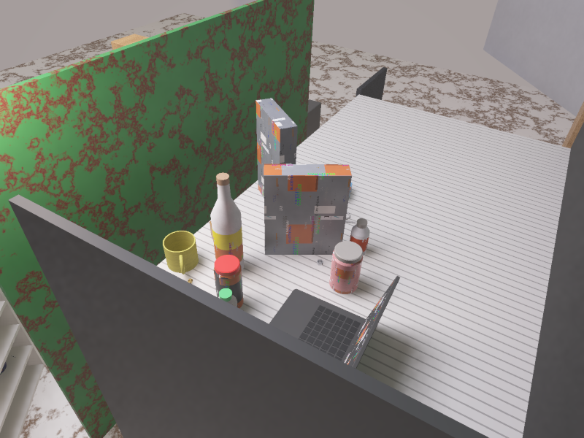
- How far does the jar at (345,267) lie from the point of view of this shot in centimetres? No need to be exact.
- approx. 107 centimetres
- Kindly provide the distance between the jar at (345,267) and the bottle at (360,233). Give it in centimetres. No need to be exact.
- approx. 17 centimetres
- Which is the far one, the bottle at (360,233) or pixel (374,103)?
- pixel (374,103)
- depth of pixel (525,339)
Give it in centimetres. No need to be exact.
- approx. 105 centimetres
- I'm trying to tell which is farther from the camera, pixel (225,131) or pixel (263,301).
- pixel (225,131)
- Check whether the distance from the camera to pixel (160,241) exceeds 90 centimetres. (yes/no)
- yes
